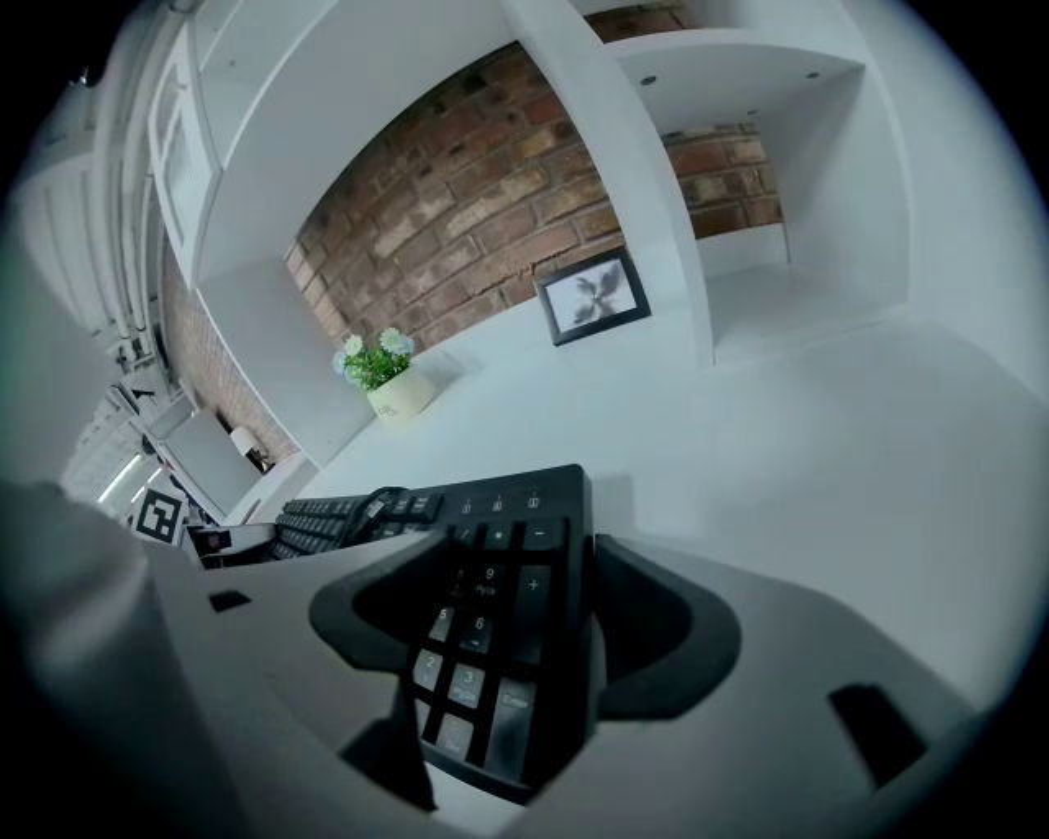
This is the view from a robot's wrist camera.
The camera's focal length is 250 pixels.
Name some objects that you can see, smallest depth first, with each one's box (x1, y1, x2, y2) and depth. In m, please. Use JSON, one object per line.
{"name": "black picture frame", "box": [534, 246, 651, 346], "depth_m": 0.327}
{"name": "potted flower plant", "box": [333, 328, 434, 423], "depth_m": 0.411}

